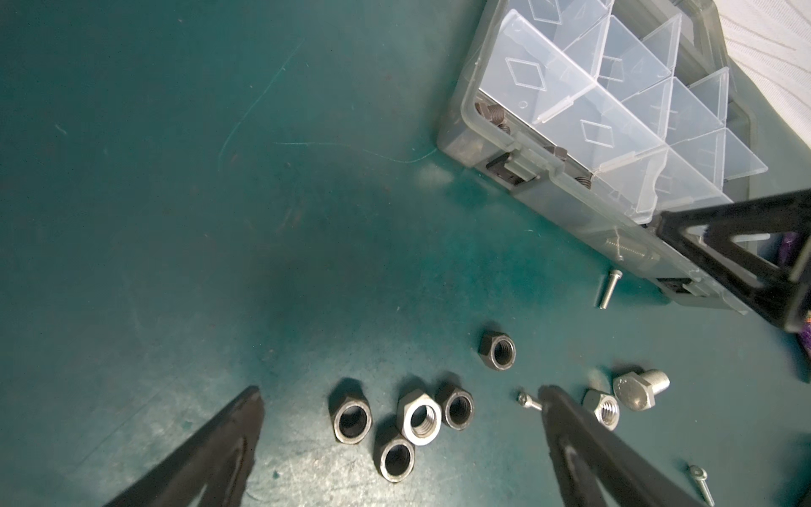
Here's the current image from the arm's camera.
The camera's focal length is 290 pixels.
> If a marble started at the silver bolt at pixel (x=615, y=275) and rolled straight toward the right edge of the photo, would it cross the photo's centre line?
no
> Zoomed in at the top of this image and scrolling down, which of the silver nut at pixel (x=418, y=409) or the silver bolt at pixel (x=615, y=275) comes into view first?
the silver bolt
> To drag the silver bolt at pixel (x=615, y=275) toward the middle of the image, which side of it do you hold, left or right?
left
> With pixel rows counted downward from the top edge, which has the larger row number, the thin silver screw at pixel (x=525, y=400) or the silver bolt at pixel (x=615, y=275)?
the thin silver screw
